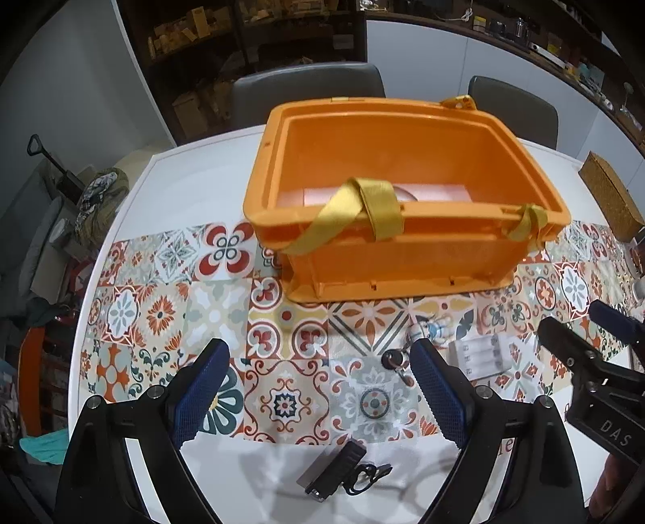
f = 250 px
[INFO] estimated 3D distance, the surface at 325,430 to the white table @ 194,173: 49.9 cm
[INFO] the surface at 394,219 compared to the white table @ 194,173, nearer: the surface at 394,219
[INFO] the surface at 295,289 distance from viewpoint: 27.1 cm
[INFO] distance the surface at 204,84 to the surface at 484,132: 110.3 cm
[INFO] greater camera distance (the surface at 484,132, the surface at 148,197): the surface at 148,197
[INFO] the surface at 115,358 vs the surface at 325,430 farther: the surface at 115,358
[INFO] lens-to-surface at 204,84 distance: 76.2 cm
